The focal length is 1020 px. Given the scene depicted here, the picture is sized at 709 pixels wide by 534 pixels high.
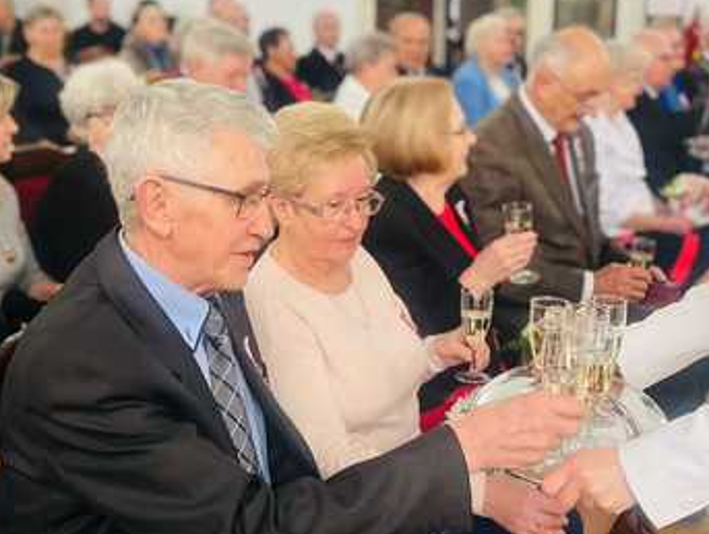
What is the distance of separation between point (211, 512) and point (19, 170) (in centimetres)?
249

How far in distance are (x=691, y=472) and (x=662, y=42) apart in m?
4.71

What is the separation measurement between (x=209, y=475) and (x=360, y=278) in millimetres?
884

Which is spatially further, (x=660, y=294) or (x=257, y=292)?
(x=660, y=294)

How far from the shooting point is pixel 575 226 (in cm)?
345

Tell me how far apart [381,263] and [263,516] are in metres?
1.37

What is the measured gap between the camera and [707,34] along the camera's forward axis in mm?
7097

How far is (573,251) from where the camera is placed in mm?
3445

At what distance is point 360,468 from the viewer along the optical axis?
1.48m

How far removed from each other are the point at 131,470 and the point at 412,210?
1.50 m

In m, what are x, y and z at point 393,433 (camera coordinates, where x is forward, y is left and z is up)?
(2.13, -0.08, -0.35)

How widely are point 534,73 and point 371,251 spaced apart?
1145 mm

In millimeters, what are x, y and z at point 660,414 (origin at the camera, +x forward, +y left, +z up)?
(1880, -570, -275)

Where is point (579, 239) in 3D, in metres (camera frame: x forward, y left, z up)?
(3.49, -0.78, 0.10)

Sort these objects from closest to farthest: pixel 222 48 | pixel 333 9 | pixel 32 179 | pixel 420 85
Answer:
pixel 420 85 → pixel 32 179 → pixel 222 48 → pixel 333 9

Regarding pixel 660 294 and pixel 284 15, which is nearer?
pixel 660 294

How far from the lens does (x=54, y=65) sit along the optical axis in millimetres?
7115

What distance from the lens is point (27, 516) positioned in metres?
1.47

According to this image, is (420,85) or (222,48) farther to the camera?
(222,48)

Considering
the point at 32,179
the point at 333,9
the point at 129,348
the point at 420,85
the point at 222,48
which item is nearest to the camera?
the point at 129,348

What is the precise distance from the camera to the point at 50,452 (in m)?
1.41

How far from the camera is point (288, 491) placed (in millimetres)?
1456

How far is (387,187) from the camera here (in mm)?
2746
